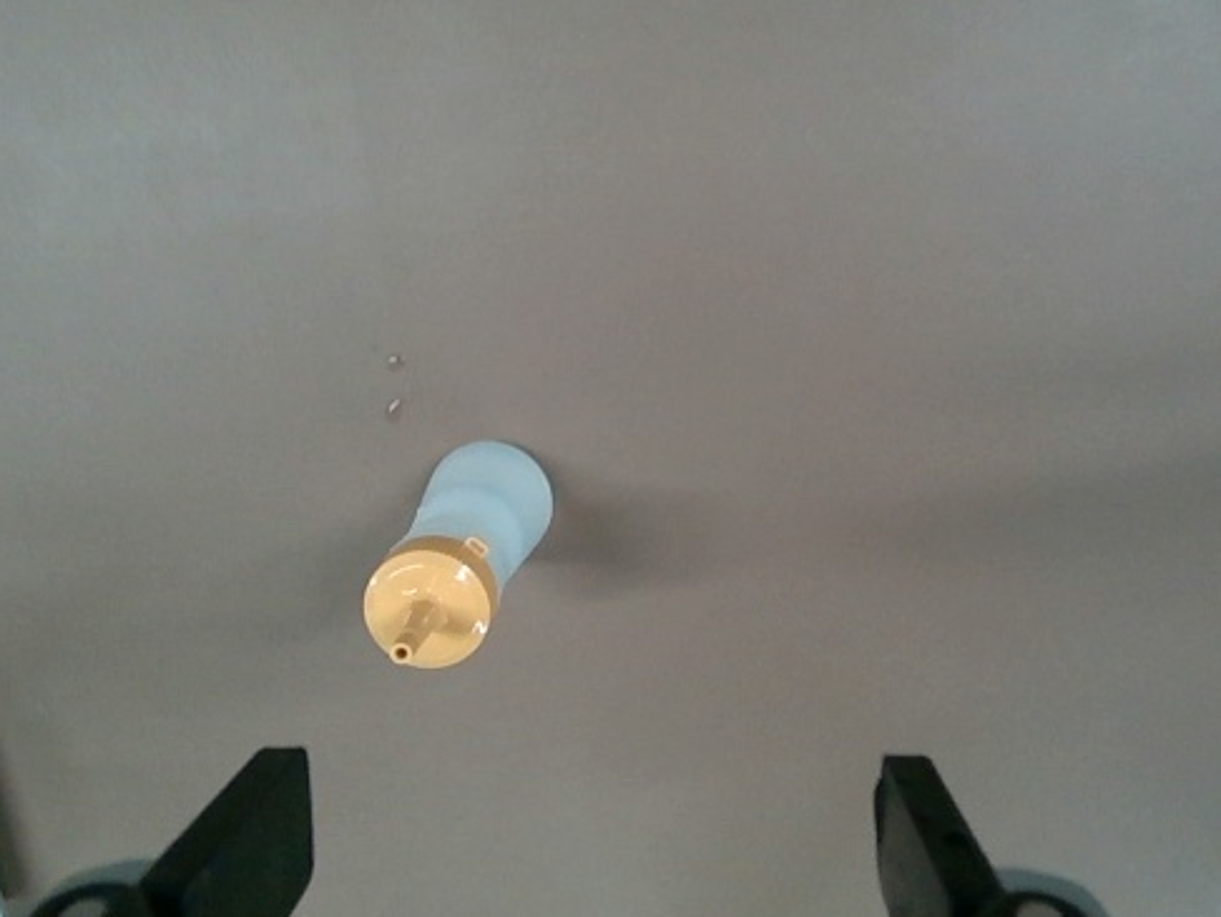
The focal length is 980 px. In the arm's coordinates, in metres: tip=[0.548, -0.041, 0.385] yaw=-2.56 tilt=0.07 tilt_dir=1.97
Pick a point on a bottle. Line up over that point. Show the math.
Bottle: at (486, 511)
Spot straight below the gripper: (649, 400)
Error right in the image ≈ -0.072 m
Error up in the image ≈ -0.034 m
Image right, in the arm's axes = (cos(yaw), sin(yaw)) = (cos(-2.56), sin(-2.56)) = (-0.836, -0.549)
Image up, in the arm's axes = (-sin(yaw), cos(yaw)) = (0.549, -0.836)
Move = error right * image right + error up * image up = -0.072 * (-0.836, -0.549) + (-0.034) * (0.549, -0.836) = (0.042, 0.068) m
Target = tip + move = (0.548, -0.041) + (0.042, 0.068) = (0.590, 0.027) m
Distance to move = sqrt(0.042^2 + 0.068^2) = 0.080 m
Lined up already (within 0.02 m)? 0.080 >= 0.02, so no
